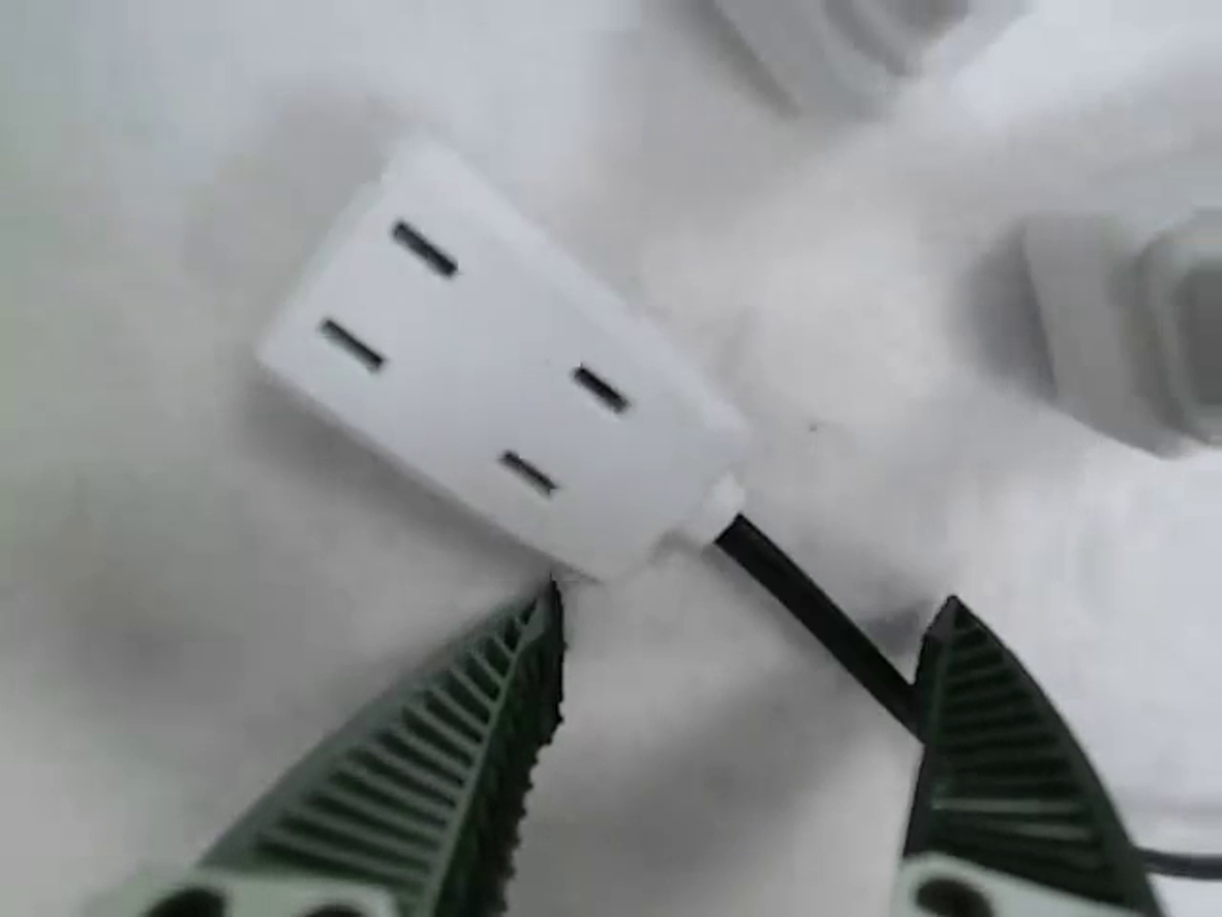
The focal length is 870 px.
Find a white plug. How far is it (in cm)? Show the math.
Location: (443, 333)
Edges: (332, 239), (676, 533)
Apparent size = √((676 − 332)² + (533 − 239)²) = 453 px
True size ≈ 4.5 cm
Depth = focal length × true size / apparent size = 870 × 4.5 / 453 = 8.6 cm
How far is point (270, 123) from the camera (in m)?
0.08
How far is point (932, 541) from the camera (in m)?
0.10
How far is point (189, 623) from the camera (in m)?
0.11
